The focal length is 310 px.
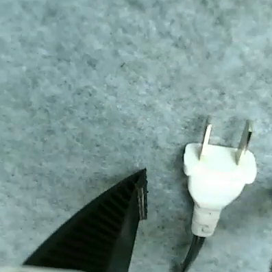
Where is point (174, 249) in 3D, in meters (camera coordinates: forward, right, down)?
(0.141, 0.018, 0.052)

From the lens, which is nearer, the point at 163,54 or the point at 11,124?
the point at 163,54

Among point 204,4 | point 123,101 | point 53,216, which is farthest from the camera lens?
point 53,216

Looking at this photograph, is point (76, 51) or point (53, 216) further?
point (53, 216)

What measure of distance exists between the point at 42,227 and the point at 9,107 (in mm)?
66

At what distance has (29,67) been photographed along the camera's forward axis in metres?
0.100

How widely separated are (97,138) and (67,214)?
4.8cm

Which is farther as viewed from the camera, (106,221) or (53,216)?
(53,216)

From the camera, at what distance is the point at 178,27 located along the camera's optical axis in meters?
0.082

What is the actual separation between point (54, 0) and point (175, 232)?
0.327 feet

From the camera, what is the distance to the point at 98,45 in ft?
0.297

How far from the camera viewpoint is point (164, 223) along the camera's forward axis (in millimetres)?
131

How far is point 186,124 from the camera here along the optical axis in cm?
9.9

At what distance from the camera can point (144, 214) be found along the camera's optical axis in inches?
4.67

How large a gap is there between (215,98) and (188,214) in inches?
2.16

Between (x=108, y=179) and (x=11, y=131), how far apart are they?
0.039m

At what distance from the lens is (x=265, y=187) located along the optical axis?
0.108 meters

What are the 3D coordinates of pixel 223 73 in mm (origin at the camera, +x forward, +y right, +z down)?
(86, 25, -18)

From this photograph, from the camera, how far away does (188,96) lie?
93 millimetres

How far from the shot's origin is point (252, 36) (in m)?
0.079

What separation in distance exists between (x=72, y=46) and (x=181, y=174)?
5.7 cm

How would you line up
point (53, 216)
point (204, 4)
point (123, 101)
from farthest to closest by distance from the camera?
point (53, 216) → point (123, 101) → point (204, 4)

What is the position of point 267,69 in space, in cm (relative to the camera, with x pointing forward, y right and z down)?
(8.3, 3.6, -1.8)
